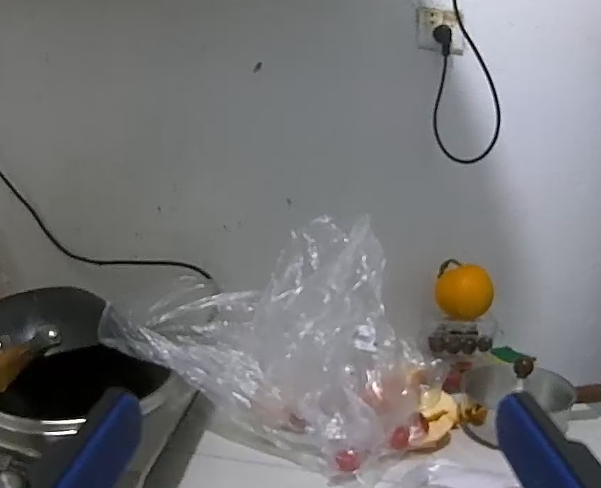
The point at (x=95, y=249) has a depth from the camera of 719 mm.
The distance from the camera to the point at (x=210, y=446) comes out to 487 mm.
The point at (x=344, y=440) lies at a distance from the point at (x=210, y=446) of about 176 mm.
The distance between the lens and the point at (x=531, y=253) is 756 mm.
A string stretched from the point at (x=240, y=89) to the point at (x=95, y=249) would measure 387 mm.
